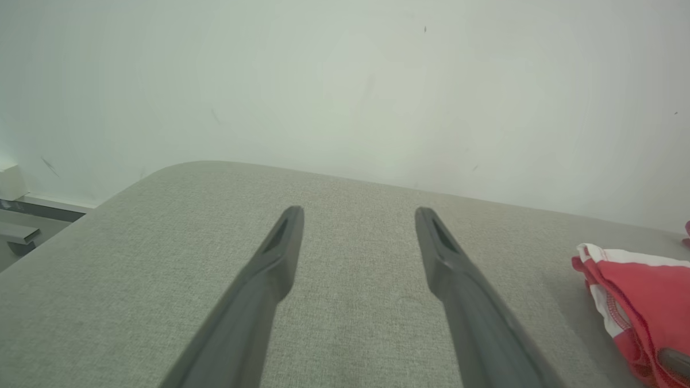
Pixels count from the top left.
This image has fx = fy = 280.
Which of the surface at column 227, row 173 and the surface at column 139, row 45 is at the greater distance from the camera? The surface at column 139, row 45
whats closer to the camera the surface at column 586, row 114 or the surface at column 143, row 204 The surface at column 143, row 204
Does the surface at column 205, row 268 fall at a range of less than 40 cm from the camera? Yes
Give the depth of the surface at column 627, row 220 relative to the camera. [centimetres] 65.0 cm
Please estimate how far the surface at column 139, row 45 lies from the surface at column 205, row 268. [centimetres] 55.6 cm
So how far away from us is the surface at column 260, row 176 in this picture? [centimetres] 42.4 cm
